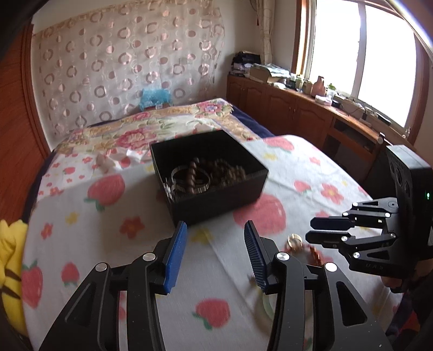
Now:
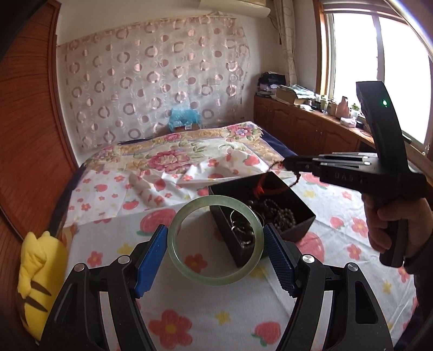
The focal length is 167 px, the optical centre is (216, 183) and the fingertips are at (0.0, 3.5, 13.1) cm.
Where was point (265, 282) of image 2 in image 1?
[209, 249]
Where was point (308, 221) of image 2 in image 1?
[260, 175]
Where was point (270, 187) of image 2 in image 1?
[220, 146]
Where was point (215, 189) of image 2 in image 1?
[157, 147]
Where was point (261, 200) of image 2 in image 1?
[211, 159]
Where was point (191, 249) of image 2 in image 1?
[130, 212]
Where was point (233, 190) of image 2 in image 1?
[180, 149]
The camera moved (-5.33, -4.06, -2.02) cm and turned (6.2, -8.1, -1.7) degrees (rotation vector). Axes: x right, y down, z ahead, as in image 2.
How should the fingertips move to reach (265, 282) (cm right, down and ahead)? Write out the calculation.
In image 1: (209, 249)
Lens distortion: too large to triangulate
Estimated depth ≈ 19.2 cm
Right of the camera ≈ 6.8 cm
Down from the camera ≈ 13.6 cm
From the fingertips = (right, down, depth) - fingertips = (6.8, 13.6, 19.2) - (0.0, 3.5, 13.1) = (6.8, 10.1, 6.1) cm
If I closed now, would that point be between the fingertips? no
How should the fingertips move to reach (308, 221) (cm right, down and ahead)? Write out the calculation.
In image 1: (260, 175)
Lens distortion: too large to triangulate
Estimated depth ≈ 20.7 cm
Right of the camera ≈ 13.2 cm
Down from the camera ≈ 5.4 cm
From the fingertips = (right, down, depth) - fingertips = (13.2, 5.4, 20.7) - (0.0, 3.5, 13.1) = (13.2, 1.9, 7.6) cm
If I closed now, would that point be between the fingertips? no
